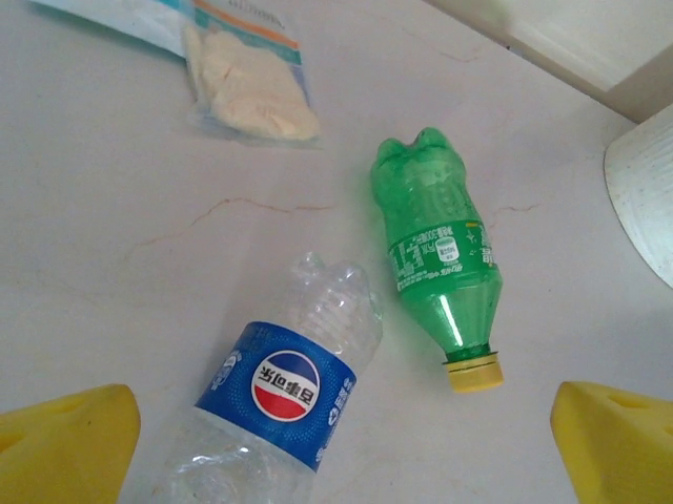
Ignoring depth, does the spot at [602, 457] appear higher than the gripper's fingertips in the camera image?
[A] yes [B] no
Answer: [B]
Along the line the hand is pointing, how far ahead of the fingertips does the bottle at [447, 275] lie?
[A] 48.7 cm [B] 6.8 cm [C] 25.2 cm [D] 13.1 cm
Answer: [D]
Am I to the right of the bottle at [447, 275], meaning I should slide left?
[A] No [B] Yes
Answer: [A]
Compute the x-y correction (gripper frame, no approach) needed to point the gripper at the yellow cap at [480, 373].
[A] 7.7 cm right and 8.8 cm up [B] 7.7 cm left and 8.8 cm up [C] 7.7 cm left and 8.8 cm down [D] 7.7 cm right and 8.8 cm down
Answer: [D]
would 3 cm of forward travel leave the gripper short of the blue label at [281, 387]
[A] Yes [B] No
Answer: [A]
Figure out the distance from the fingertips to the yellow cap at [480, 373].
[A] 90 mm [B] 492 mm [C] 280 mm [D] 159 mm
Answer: [D]
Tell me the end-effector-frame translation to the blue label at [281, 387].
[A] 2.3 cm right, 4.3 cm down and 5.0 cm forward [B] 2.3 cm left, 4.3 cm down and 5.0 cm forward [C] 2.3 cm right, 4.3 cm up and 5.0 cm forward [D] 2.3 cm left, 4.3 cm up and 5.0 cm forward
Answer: [B]
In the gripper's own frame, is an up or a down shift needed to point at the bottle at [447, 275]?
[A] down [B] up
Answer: [A]
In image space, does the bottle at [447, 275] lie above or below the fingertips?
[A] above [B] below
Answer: [A]
